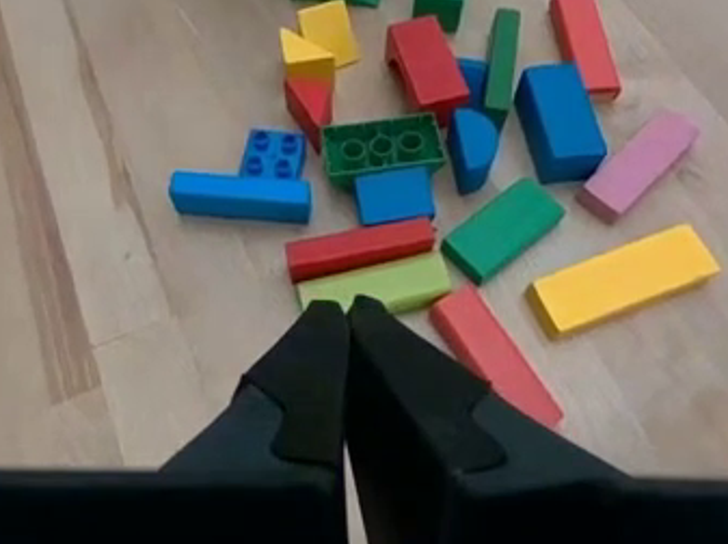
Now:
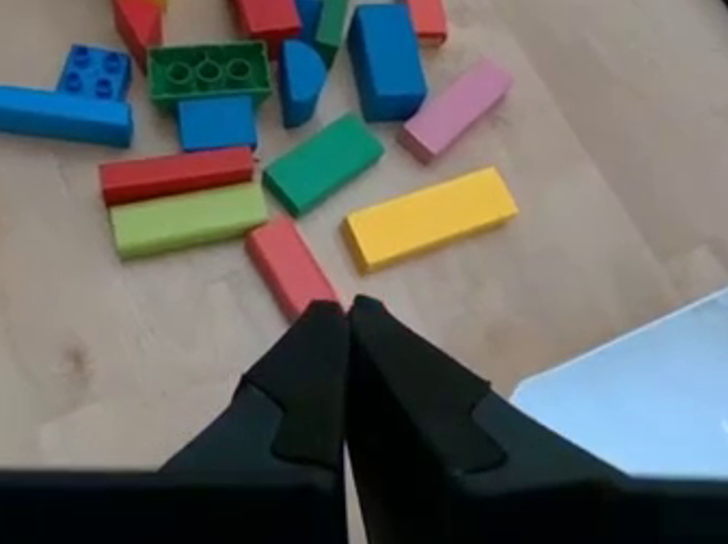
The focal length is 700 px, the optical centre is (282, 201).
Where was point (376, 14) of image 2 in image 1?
[544, 74]
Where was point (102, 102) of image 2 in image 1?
[282, 182]
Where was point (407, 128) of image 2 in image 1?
[587, 188]
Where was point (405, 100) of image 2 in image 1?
[583, 159]
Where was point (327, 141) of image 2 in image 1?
[504, 206]
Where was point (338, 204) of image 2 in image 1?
[521, 270]
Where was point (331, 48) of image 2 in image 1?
[501, 113]
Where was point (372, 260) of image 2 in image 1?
[563, 327]
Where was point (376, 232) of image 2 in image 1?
[565, 297]
